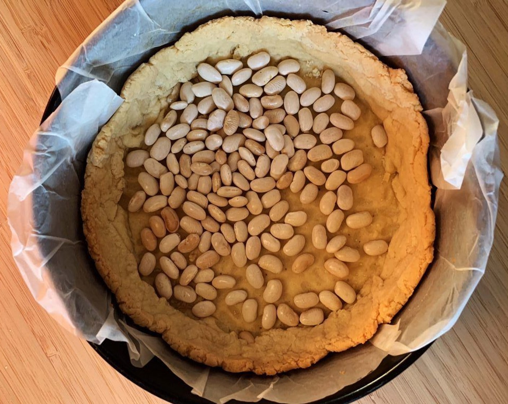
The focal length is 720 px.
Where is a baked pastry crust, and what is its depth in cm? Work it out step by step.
Position in the image: (391, 171)
Edge pixels: (86, 230), (427, 161)
Apparent span = sqrt((427 - 86)^2 + (230 - 161)^2) = 348 px
Physical span: about 22.5 cm
Distance = focal length * physical span / apparent span = 720 * 22.5 / 348 = 46.6 cm
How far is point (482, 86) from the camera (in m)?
0.47
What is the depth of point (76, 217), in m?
0.46
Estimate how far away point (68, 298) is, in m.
0.41
